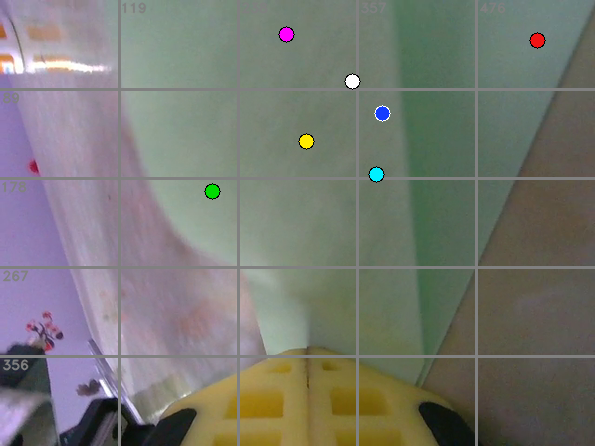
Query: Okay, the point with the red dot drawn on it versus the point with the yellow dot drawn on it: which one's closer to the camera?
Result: The point with the red dot drawn on it.
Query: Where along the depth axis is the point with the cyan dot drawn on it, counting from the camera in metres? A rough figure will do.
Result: 0.07 m.
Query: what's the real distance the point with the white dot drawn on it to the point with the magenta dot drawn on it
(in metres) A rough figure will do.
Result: 0.02 m.
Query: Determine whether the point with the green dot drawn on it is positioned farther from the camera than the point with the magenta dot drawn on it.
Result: Yes.
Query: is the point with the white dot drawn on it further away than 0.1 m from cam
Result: No.
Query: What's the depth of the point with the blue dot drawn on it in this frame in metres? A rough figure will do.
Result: 0.06 m.
